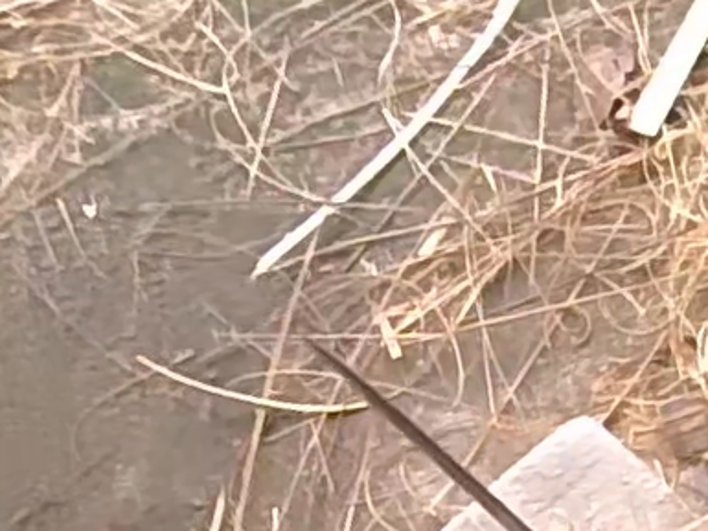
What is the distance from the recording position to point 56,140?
0.97 metres

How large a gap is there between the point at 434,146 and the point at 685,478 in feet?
1.11

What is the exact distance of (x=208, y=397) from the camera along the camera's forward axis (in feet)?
2.67

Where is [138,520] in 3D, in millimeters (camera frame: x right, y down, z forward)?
(-137, 175, 789)

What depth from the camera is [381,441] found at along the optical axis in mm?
759

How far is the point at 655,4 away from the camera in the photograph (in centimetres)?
87.5

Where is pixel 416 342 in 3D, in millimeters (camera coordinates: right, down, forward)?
(46, 55, 787)

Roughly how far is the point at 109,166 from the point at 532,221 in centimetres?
34.0

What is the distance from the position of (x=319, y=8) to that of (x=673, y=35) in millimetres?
296

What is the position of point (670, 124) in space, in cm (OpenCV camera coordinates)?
(23.7, -10.9, 80.6)

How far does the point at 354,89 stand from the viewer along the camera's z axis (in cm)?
91.8

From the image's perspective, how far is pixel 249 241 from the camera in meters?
0.87

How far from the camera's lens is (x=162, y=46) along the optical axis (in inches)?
38.84

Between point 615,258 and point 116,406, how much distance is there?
366 millimetres

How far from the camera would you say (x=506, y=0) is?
0.92 m

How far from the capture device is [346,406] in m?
0.78
